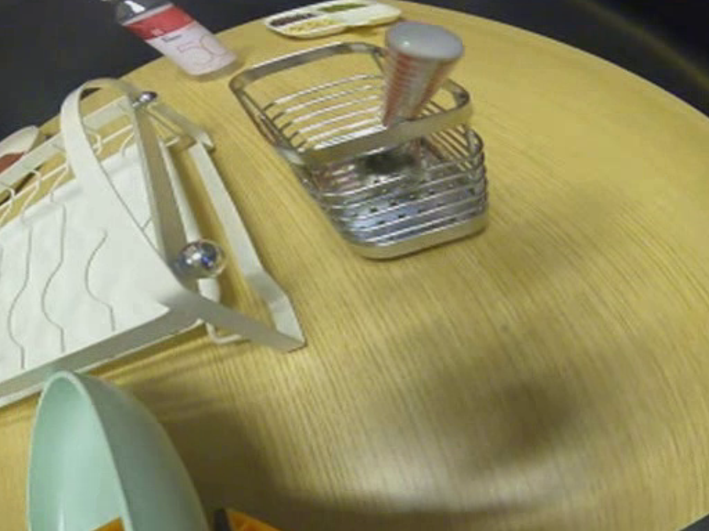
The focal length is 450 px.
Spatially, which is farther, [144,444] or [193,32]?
[193,32]

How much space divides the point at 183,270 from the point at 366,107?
0.671 feet

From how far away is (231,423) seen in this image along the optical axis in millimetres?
201

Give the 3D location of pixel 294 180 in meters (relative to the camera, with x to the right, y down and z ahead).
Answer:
(-0.033, -0.059, 0.272)

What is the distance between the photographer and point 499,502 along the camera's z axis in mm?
156

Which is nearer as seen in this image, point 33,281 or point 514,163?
point 514,163

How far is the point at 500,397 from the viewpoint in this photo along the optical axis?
178 millimetres

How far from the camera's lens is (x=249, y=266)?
232 millimetres

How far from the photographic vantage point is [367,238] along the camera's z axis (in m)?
0.215

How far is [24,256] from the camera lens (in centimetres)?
32.6

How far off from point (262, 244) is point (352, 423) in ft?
0.408

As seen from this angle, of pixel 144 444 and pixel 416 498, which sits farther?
pixel 416 498

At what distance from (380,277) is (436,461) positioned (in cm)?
9.9

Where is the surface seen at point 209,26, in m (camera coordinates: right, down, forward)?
(-0.120, -0.318, 0.434)

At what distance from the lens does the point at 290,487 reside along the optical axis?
179mm

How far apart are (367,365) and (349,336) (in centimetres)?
1.8

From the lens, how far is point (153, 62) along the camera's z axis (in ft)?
1.447
